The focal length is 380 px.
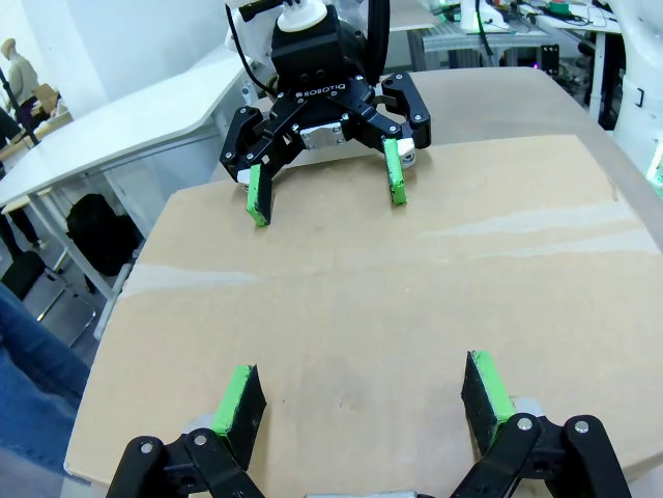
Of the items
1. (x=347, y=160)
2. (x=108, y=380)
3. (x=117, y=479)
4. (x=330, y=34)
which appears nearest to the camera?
(x=117, y=479)

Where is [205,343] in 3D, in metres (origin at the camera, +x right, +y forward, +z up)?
(-0.066, 0.186, -0.047)

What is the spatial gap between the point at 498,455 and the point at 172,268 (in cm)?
22.6

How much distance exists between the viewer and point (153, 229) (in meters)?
0.279

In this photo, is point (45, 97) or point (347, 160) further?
point (45, 97)

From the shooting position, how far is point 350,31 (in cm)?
25.5

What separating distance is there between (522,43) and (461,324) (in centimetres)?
157.8

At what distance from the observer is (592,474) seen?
0.062 metres

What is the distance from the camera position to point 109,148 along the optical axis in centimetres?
82.1

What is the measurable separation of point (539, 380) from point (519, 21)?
185.2cm

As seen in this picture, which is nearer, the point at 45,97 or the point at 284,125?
the point at 284,125

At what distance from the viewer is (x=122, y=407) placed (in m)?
0.162

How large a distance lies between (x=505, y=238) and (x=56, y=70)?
186.2 centimetres

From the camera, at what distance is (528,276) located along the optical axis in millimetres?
176

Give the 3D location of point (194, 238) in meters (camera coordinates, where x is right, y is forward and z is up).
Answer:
(-0.098, 0.258, 0.012)

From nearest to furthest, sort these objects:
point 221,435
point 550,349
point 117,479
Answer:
1. point 117,479
2. point 221,435
3. point 550,349

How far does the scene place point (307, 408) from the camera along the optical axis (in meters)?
0.149

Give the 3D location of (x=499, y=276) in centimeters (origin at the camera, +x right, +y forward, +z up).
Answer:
(8.7, 18.0, -1.1)

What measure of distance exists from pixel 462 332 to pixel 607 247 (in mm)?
108

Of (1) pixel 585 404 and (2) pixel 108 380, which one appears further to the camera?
(2) pixel 108 380

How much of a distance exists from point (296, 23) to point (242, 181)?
120 millimetres

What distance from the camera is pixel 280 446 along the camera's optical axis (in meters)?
0.138

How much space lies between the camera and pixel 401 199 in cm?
23.3
